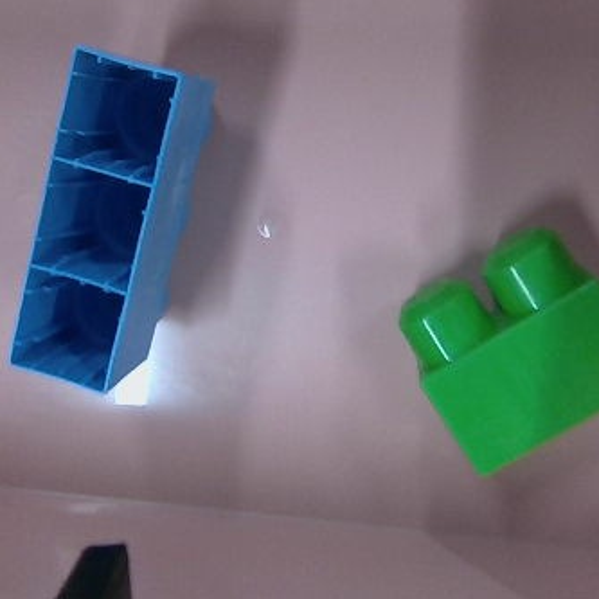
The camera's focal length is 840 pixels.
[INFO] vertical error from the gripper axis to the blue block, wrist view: 8.9 centimeters up
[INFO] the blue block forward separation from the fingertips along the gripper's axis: 11.0 centimeters
